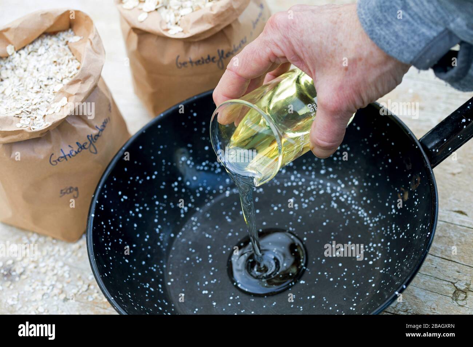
Question: Tell me if the glass measuring cup would slide into a 5.3 inches opening without touching the sides. True or false?
Answer: true

